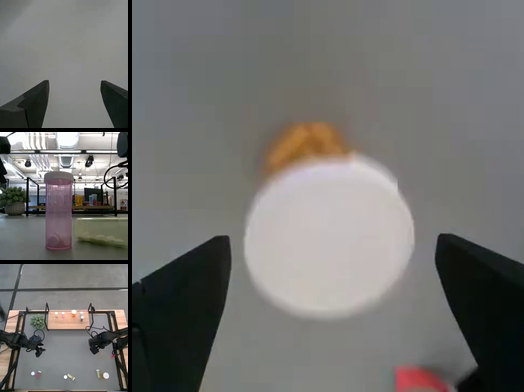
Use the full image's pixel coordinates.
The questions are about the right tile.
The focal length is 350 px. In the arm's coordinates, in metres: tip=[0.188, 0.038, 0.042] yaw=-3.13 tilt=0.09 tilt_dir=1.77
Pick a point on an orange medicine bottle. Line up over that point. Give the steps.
Orange medicine bottle: at (328, 231)
Spot straight below the gripper: (342, 255)
Gap right in the image ≈ -0.005 m
Gap up in the image ≈ 0.013 m
Image right, in the arm's axes = (cos(yaw), sin(yaw)) = (cos(-3.13), sin(-3.13)) = (-1.000, -0.012)
Image up, in the arm's axes = (-sin(yaw), cos(yaw)) = (0.012, -1.000)
Move = gap right · image right + gap up · image up = -0.005 · (-1.000, -0.012) + 0.013 · (0.012, -1.000) = (0.005, -0.013) m
Goal = tip + move = (0.188, 0.038) + (0.005, -0.013) = (0.193, 0.025) m
Length of the move = √(0.005² + (-0.013)²) = 0.014 m
Lined up already (within 0.02 m)? 0.014 < 0.02, so yes
